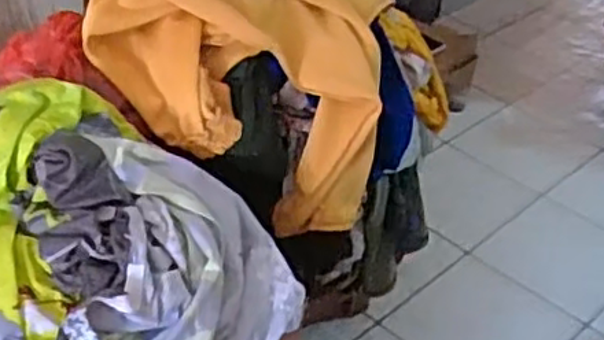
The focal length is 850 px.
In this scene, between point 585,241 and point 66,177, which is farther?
point 585,241

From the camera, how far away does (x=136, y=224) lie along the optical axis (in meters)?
0.94

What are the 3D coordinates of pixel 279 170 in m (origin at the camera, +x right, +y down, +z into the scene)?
(-0.034, 0.001, 1.264)

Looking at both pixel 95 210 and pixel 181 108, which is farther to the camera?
pixel 181 108

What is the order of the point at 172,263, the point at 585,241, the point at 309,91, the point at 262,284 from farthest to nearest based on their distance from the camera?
the point at 585,241 → the point at 309,91 → the point at 262,284 → the point at 172,263

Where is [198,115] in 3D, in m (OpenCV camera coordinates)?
(-0.134, -0.070, 1.091)

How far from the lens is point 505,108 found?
253.8 cm

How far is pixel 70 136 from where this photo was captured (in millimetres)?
960

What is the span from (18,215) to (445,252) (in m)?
1.23

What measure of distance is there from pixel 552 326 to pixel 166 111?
3.535 ft

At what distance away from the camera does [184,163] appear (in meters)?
1.06

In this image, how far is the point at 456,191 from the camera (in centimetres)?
224.9

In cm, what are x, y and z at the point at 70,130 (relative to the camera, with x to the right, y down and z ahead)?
(-27.7, -4.7, 100.4)

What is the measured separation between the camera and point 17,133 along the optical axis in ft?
3.23

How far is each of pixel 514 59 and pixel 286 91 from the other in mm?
1795

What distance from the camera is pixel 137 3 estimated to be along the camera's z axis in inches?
44.94

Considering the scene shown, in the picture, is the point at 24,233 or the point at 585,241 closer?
the point at 24,233

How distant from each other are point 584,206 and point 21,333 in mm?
1701

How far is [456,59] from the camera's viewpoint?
8.110ft

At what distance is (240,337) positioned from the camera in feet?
3.29

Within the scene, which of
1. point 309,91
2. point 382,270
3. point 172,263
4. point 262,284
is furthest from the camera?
point 382,270

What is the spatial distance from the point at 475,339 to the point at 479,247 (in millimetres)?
319

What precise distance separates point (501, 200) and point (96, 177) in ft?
4.84
